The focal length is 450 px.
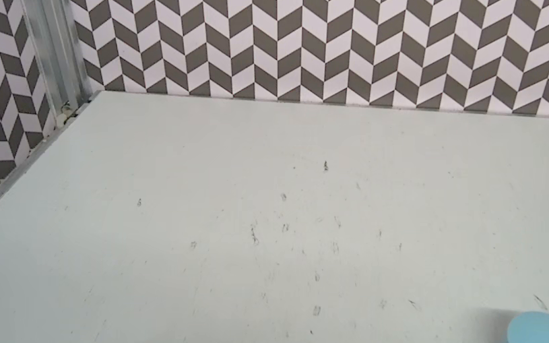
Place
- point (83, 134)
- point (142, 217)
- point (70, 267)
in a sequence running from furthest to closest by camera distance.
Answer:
point (83, 134) > point (142, 217) > point (70, 267)

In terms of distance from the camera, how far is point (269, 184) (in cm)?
37.5

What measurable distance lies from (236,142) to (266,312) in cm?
18.2

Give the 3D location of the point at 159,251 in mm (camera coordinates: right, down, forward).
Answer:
(-78, 50, 312)

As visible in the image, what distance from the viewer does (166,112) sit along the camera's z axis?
0.463 meters

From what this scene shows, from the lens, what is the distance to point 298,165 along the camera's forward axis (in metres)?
0.396

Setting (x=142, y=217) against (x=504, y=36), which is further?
(x=504, y=36)

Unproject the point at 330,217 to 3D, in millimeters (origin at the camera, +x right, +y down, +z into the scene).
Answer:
(42, 31, 342)

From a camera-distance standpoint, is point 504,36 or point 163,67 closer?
point 504,36

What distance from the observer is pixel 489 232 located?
1.088ft

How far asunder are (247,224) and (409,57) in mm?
252

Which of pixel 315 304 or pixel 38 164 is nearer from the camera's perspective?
pixel 315 304

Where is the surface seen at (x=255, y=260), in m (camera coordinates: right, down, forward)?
(-0.012, 0.054, 0.307)

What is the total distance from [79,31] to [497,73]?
1.475 ft

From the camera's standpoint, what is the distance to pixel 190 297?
0.930 ft

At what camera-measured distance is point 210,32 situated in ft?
1.550

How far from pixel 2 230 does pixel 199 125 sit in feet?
0.628

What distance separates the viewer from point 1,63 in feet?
1.391

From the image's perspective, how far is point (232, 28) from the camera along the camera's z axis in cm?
46.7

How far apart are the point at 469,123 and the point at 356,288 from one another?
0.257 m

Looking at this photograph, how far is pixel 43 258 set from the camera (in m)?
0.306

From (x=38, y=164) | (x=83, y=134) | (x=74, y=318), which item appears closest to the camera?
(x=74, y=318)

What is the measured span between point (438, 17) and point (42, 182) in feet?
1.272
